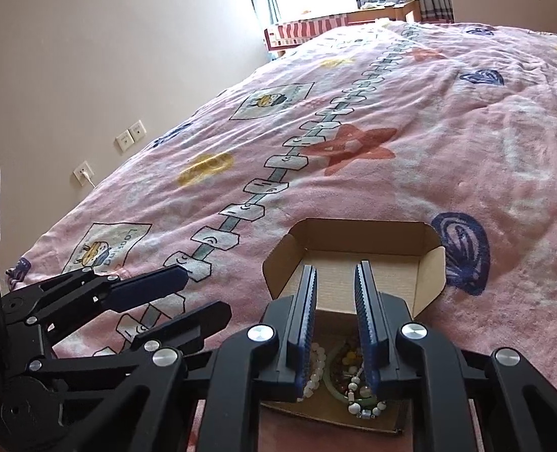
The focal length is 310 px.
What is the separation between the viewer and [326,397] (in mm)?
253

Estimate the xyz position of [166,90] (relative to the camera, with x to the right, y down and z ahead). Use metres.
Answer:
(-0.691, -0.772, 1.631)

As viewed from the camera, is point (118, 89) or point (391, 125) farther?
point (118, 89)

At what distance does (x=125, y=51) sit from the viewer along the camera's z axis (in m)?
1.35

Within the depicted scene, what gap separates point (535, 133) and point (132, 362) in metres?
0.61

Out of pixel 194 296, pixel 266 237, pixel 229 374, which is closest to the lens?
pixel 229 374

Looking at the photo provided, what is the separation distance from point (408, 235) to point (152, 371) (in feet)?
1.04

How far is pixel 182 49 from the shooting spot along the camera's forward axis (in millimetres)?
1618

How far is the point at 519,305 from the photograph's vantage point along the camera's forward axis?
0.787 ft

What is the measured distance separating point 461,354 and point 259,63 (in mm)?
2476

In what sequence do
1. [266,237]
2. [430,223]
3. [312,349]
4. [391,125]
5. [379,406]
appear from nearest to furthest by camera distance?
[379,406], [312,349], [430,223], [266,237], [391,125]

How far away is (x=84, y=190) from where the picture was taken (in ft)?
4.59

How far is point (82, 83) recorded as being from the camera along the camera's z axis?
1.24 meters

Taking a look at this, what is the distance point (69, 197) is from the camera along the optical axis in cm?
134.8

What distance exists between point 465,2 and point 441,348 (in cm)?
205.7

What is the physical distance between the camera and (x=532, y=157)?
0.35 metres

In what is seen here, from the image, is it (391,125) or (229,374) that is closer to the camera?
(229,374)

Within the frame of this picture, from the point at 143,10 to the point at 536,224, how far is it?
192.9 centimetres

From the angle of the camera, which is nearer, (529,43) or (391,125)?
(391,125)

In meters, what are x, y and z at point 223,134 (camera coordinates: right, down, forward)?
(-0.137, -0.216, 0.717)

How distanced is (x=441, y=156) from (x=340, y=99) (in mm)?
326

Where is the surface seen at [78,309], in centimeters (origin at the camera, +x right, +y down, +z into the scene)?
(-11.6, 5.0, 14.7)

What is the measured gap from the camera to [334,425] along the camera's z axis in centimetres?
23.0
